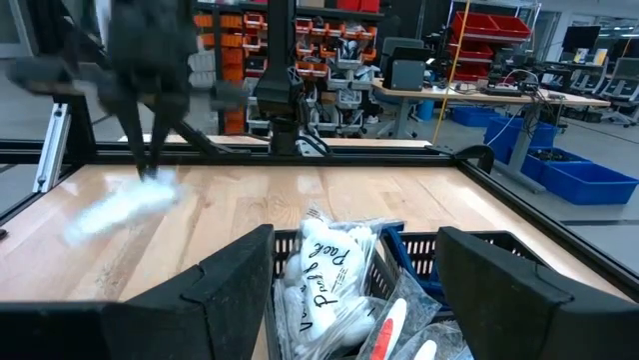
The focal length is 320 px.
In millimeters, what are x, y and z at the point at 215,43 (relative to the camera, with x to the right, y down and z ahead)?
(-823, -1049, 2441)

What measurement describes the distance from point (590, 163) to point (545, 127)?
19.82 inches

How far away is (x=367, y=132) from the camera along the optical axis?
2.665m

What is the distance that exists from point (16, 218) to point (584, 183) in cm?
315.4

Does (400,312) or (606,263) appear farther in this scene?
(606,263)

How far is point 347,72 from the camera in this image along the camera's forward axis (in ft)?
6.963

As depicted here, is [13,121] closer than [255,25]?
No

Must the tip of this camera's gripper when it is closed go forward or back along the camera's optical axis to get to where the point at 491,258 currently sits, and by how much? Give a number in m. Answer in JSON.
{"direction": "back", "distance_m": 0.032}

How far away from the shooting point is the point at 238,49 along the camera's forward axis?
243.3 cm

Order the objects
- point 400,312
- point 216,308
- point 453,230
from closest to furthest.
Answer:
point 216,308, point 453,230, point 400,312

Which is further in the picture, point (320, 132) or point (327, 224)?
point (320, 132)

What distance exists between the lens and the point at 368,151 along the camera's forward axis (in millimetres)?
700

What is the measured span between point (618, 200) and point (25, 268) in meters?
3.477

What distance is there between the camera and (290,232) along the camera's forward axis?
0.336 meters

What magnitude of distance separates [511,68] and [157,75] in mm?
3389

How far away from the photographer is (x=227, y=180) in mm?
555

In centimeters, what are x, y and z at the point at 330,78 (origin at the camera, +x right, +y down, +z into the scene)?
(5.1, -68.2, 213.7)

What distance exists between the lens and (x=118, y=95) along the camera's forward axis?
0.260 meters

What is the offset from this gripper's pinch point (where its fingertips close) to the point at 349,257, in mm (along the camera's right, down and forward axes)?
(13, 49, 177)

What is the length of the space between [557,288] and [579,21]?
6.167m

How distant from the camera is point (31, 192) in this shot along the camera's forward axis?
0.475 metres

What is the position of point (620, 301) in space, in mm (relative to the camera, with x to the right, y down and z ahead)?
(55, 22, 59)

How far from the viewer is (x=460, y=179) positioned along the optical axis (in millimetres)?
635

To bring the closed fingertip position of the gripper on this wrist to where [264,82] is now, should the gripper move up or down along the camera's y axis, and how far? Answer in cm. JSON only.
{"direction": "up", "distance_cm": 18.9}

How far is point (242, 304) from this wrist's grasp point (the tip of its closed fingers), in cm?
4.6

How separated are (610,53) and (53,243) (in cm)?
630.9

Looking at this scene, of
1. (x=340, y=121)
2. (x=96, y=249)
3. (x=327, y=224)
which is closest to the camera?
(x=327, y=224)
